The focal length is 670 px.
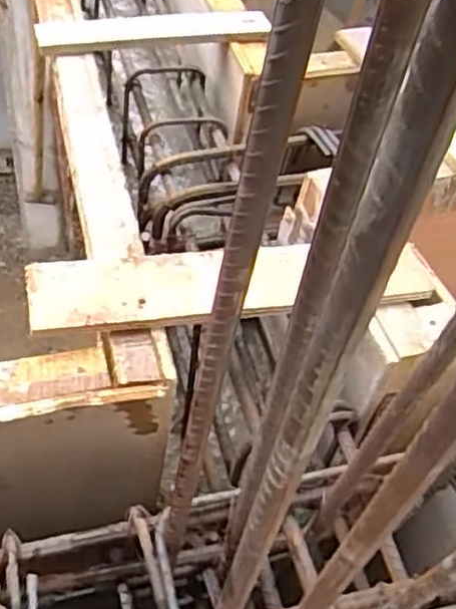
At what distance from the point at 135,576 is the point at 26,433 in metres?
0.195

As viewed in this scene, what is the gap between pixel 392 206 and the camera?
0.147 m

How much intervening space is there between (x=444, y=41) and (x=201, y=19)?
2.611 ft

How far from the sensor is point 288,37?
19.0 cm

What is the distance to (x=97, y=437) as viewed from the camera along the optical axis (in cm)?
53.6

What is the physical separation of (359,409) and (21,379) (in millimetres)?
296

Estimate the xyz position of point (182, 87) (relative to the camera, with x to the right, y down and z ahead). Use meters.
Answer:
(-0.072, -0.340, 1.009)

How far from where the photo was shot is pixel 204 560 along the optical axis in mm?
609

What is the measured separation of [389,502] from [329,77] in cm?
65.1

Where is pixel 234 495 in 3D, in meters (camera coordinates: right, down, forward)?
(0.002, 0.140, 0.515)

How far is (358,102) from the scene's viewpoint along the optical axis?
0.204 meters

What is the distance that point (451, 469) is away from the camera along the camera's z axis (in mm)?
534

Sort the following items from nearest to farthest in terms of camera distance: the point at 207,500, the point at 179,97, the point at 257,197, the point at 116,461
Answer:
the point at 257,197
the point at 207,500
the point at 116,461
the point at 179,97

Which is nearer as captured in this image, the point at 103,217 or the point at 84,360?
the point at 84,360

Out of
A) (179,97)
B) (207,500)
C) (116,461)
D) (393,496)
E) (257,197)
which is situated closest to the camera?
(257,197)

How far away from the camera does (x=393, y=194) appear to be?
14.5 centimetres

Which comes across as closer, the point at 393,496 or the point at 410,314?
the point at 393,496

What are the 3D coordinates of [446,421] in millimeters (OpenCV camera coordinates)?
(71, 37, 231)

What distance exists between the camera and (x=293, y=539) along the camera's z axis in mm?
526

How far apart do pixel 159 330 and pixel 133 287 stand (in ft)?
0.138

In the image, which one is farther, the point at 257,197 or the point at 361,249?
the point at 257,197

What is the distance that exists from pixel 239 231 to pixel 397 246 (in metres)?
0.104

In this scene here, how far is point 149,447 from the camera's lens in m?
0.572
